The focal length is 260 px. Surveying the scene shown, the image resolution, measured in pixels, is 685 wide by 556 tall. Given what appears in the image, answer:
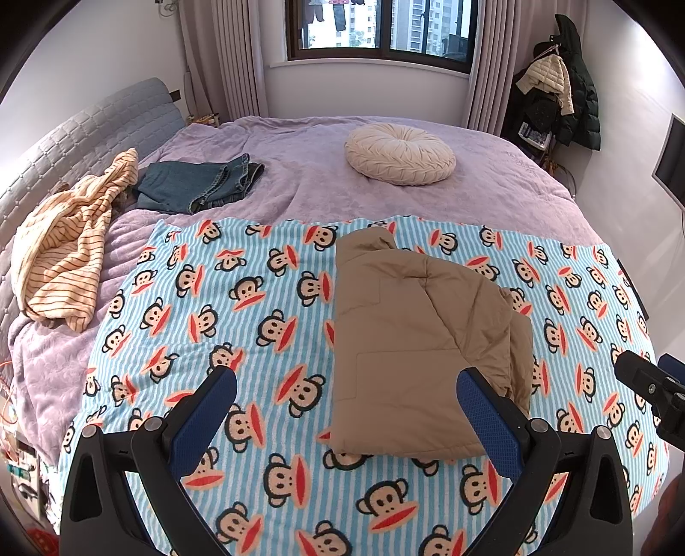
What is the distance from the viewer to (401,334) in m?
0.331

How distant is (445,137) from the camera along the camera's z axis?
1.025 metres

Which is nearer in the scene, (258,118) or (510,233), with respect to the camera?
(510,233)

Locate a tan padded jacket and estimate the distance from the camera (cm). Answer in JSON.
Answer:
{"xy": [411, 342], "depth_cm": 32.4}

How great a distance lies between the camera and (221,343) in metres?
0.439

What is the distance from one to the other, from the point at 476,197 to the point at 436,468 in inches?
28.46

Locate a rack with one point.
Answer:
[557,86]

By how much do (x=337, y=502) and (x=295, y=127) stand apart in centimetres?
144.1

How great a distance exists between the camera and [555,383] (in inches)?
14.30

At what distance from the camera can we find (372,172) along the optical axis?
0.729 m

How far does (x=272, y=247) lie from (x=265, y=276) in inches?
3.03

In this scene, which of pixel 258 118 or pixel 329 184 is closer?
pixel 329 184

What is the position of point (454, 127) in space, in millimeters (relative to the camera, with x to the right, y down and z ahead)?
(590, -891, 1148)

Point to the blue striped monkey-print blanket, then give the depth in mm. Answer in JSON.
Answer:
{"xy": [266, 308], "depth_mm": 484}

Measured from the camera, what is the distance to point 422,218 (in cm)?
63.1

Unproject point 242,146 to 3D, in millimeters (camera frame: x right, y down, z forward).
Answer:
(-470, -667, 1015)

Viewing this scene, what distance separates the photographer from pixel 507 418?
71mm

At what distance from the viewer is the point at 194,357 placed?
0.416 m

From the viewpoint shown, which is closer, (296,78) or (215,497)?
(215,497)

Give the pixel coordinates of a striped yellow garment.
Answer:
[69, 265]

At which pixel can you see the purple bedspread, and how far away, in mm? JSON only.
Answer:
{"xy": [492, 193], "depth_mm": 724}

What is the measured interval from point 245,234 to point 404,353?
45.4 centimetres

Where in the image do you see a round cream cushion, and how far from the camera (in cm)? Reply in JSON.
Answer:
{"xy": [400, 154], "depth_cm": 67.4}
